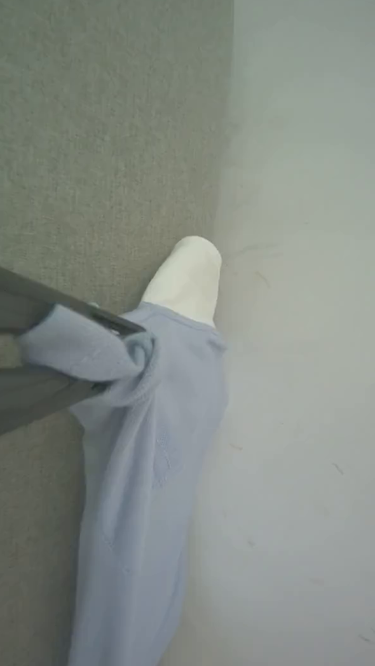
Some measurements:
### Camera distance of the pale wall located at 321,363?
approximately 353 mm

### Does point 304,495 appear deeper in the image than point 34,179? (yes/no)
yes

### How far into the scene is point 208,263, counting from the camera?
approximately 262 mm

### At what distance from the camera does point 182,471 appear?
approximately 249 mm

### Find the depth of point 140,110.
approximately 223 mm

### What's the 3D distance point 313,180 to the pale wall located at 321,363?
approximately 211 mm

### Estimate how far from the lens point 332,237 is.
approximately 357 mm

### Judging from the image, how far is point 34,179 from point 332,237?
approximately 306 mm

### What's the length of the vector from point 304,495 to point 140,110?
approximately 402 mm

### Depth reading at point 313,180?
approximately 378 mm

